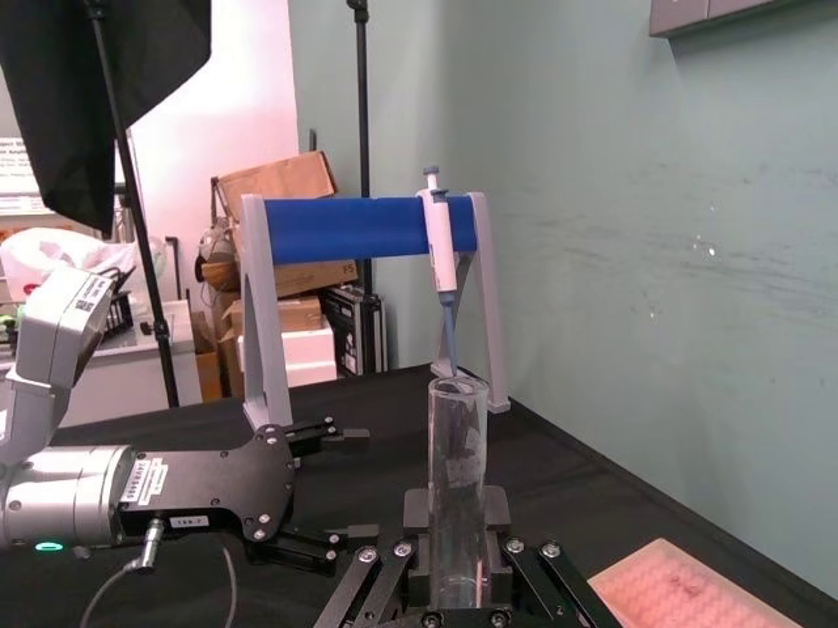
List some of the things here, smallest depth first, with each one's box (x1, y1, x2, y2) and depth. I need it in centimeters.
- pink pipette tip box: [589, 539, 801, 628], 31.9 cm
- white pipette: [418, 166, 457, 377], 59.3 cm
- blue and gray pipette stand: [237, 169, 509, 427], 64.1 cm
- black softbox light: [0, 0, 211, 234], 87.3 cm
- black light stand: [347, 0, 373, 296], 98.3 cm
- white plastic bag: [0, 228, 165, 302], 115.6 cm
- black box: [319, 285, 388, 377], 164.8 cm
- white box: [237, 317, 337, 387], 170.2 cm
- cardboard box: [219, 152, 357, 297], 170.6 cm
- cardboard box: [224, 296, 322, 335], 173.9 cm
- cardboard box: [217, 328, 245, 399], 182.8 cm
- cardboard box: [196, 352, 223, 403], 197.8 cm
- cardboard box: [190, 311, 215, 355], 218.0 cm

